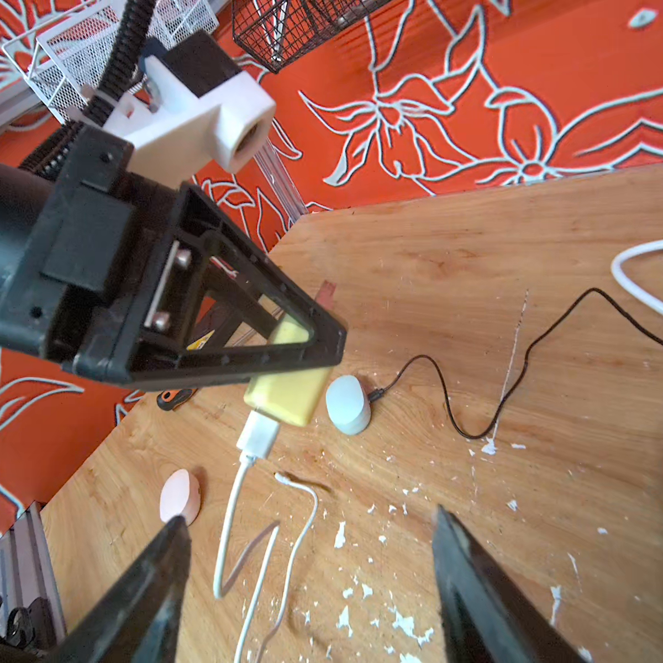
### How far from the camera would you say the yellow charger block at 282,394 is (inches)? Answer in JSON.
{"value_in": 6.0}

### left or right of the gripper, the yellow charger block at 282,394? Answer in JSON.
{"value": "left"}

